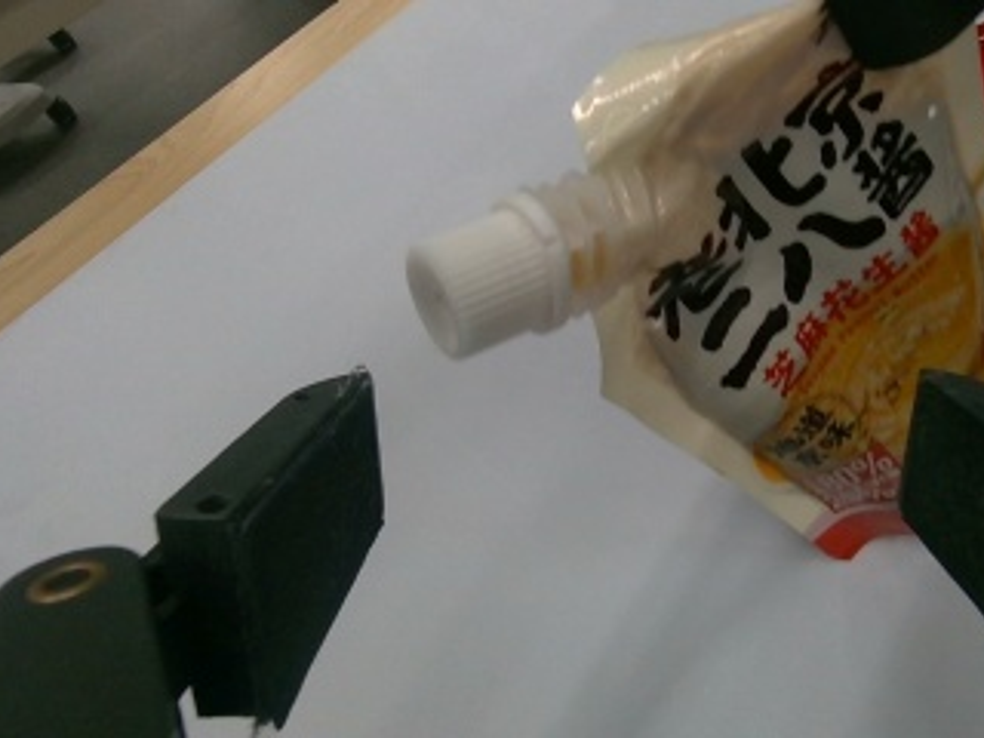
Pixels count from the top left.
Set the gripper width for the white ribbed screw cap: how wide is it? 2.2 centimetres
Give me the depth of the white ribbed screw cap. 8.7 centimetres
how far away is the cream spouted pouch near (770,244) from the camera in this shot 12.4 centimetres
